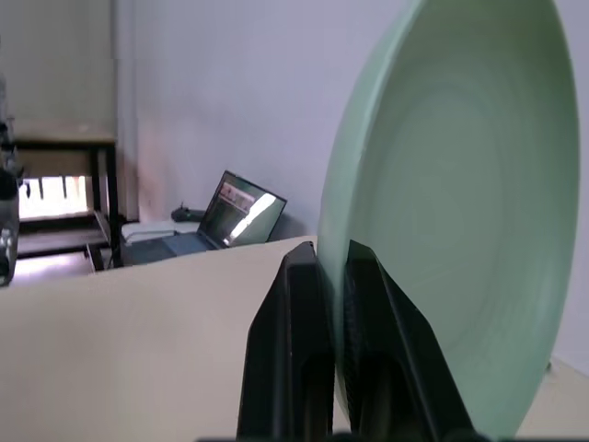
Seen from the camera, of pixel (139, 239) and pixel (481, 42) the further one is pixel (139, 239).
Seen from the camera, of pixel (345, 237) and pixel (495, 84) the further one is pixel (495, 84).
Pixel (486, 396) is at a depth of sixteen centimetres.
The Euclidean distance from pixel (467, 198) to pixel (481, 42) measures six centimetres.
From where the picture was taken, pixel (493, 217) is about seventeen centimetres away.
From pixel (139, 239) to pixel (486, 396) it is ninety-nine centimetres.
